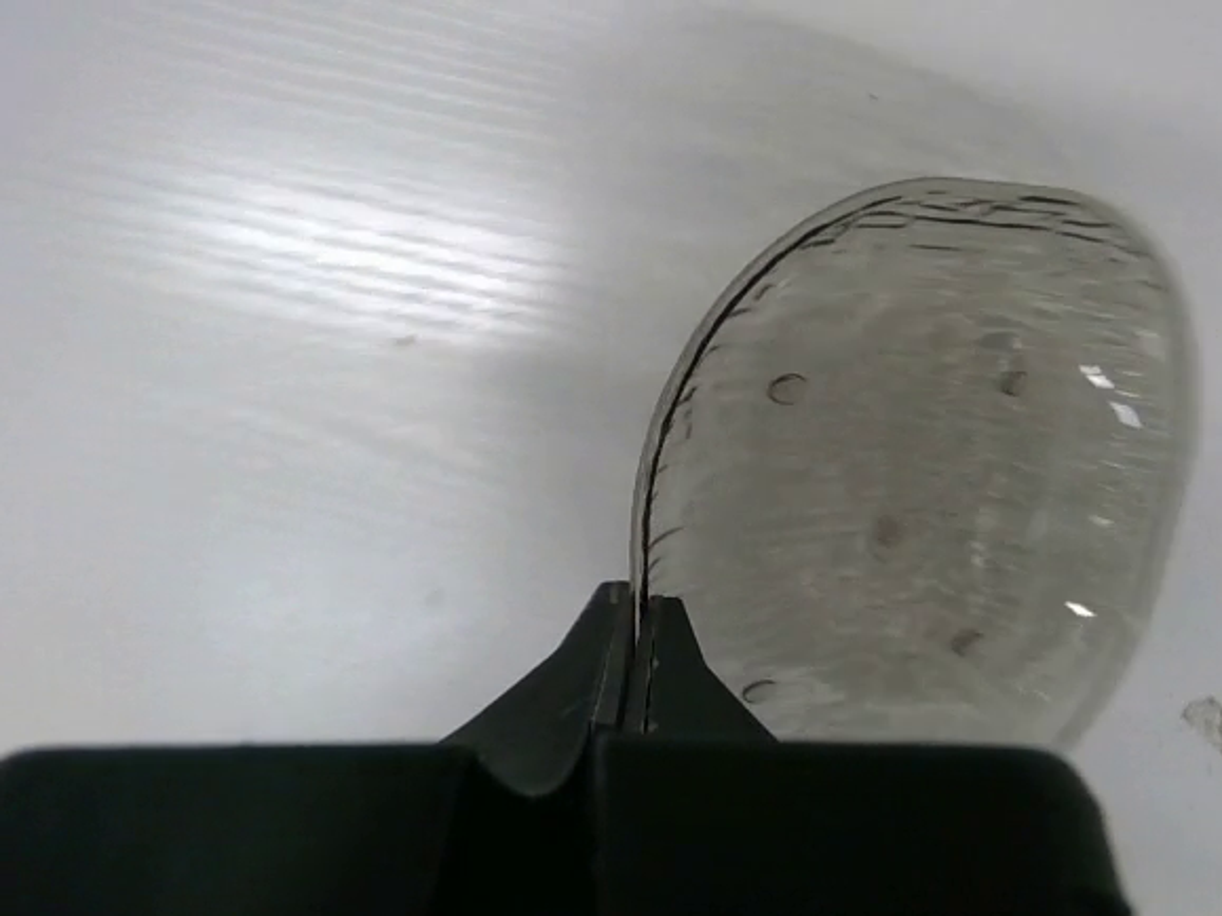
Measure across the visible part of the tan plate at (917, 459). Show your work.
Real size ≈ 13.4 cm
Opposite edges: (644, 452), (1186, 467)
Apparent size = sqrt((1186 - 644)^2 + (467 - 452)^2) = 542 px
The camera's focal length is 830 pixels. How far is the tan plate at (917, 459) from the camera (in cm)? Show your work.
Depth = focal length * real size / apparent size = 830 * 13.4 / 542 = 20.5 cm
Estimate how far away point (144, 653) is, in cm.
20.1
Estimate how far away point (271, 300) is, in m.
0.177
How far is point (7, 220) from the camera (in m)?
0.168
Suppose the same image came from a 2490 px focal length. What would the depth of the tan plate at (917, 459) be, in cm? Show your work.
Depth = focal length * real size / apparent size = 2490 * 13.4 / 542 = 61.6 cm
